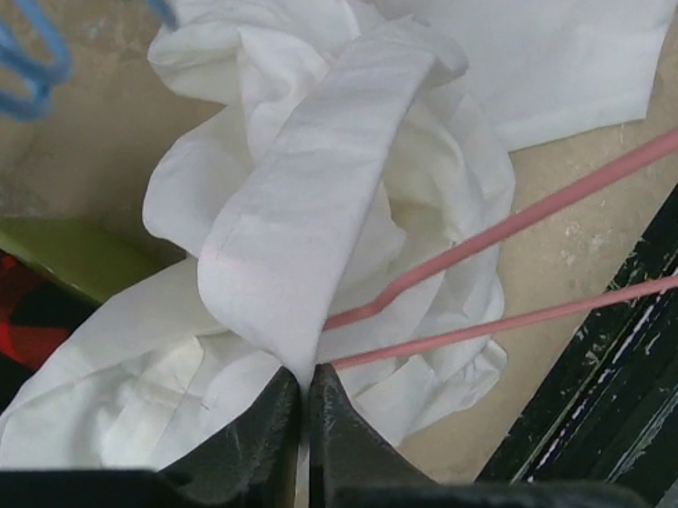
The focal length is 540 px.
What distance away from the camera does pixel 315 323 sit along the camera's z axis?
0.452 ft

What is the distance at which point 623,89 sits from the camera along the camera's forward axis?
41.4 centimetres

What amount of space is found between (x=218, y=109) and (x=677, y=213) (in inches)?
14.90

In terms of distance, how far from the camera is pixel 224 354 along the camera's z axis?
0.282 m

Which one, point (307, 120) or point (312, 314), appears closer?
point (312, 314)

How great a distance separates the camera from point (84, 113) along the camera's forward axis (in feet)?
1.417

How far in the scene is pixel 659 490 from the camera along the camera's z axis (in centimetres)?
45.8

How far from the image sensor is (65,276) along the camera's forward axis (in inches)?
10.81

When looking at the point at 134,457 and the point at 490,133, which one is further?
the point at 490,133

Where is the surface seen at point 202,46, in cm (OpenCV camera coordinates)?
(-7.0, -10.6, 28.0)

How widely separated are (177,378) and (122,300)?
49 millimetres

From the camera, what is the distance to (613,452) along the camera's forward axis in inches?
18.07

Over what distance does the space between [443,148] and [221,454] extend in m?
0.231

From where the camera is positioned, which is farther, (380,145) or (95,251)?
(95,251)

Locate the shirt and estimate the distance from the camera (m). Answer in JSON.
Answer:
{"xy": [303, 184], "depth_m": 0.161}

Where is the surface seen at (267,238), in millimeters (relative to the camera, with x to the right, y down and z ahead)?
(-20, -4, 152)

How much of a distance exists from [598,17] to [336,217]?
14.01 inches

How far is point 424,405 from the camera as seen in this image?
0.395m
